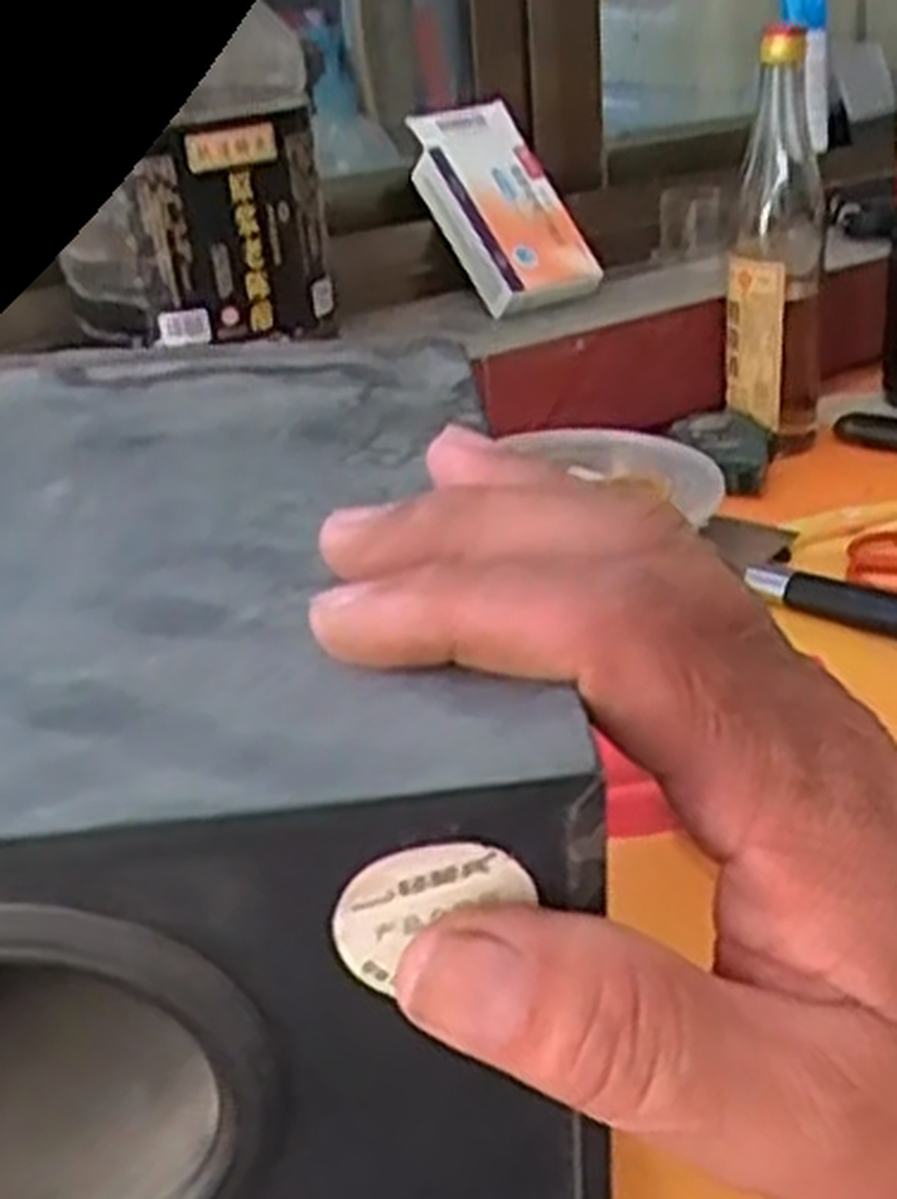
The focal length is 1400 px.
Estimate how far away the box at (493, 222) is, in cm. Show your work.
Endpoints: (441, 111), (554, 304)
Actual span ≈ 14.5 cm
Span in pixels = sqrt((554 - 441)^2 + (304 - 111)^2) = 224 px
Depth = focal length * actual span / span in pixels = 1400 * 14.5 / 224 = 90.6 cm
